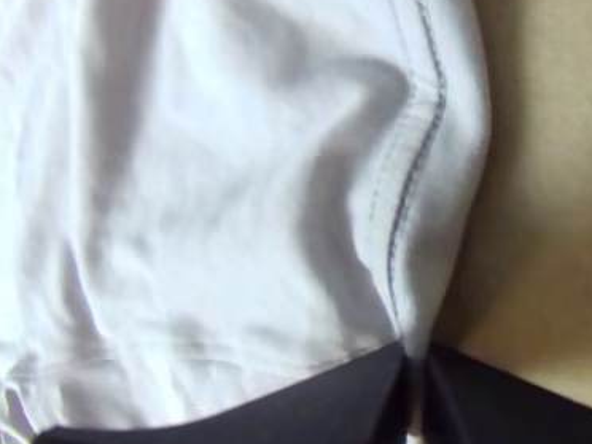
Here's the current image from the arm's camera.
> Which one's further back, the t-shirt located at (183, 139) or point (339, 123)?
The t-shirt located at (183, 139).
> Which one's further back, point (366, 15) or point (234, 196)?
Point (234, 196).
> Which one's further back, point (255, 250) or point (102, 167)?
Point (102, 167).
